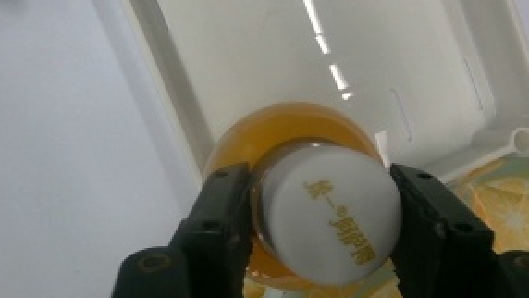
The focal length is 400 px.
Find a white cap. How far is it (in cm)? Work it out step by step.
Pixel: (330, 195)
Edges: (263, 215), (400, 215)
Size in the image = 400 - 263 = 137 px
True size ≈ 3.1 cm
Depth = focal length * true size / size in the image = 400 * 3.1 / 137 = 9.1 cm
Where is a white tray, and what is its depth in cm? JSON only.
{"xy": [439, 91], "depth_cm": 26.1}
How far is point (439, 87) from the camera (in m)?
0.261
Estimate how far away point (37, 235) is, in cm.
23.0
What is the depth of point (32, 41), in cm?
22.4
